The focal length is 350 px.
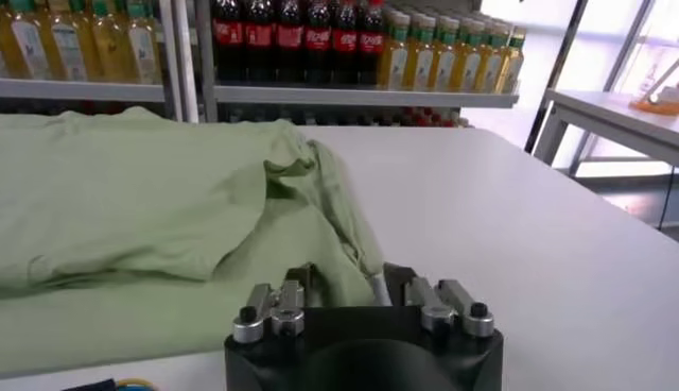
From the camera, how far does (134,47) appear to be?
2.549ft

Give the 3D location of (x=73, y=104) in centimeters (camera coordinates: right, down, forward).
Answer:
(-71.8, -25.2, 92.7)

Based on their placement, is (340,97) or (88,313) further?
(340,97)

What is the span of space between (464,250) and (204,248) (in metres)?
0.190

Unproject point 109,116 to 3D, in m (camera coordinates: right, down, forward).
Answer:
(-0.278, -0.099, 0.415)

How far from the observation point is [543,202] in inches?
13.91

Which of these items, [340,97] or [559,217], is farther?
[340,97]

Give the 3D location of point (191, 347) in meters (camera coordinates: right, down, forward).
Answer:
(-0.077, 0.075, 0.178)

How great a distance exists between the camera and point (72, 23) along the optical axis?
737 mm

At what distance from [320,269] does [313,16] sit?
77.1 cm

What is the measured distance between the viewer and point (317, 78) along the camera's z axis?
0.914 meters

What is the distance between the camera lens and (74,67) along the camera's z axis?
770mm

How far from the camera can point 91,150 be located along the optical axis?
346mm

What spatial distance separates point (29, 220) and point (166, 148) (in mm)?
141

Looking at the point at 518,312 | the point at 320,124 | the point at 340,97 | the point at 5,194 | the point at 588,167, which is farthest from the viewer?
the point at 588,167

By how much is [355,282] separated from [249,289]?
7.1 centimetres

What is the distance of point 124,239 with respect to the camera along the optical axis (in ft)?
0.769

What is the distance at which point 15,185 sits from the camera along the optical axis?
28.3cm

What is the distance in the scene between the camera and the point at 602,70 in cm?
186.9

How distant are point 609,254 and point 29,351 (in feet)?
1.271

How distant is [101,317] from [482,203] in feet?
1.016

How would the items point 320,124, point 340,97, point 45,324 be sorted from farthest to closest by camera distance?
point 320,124, point 340,97, point 45,324
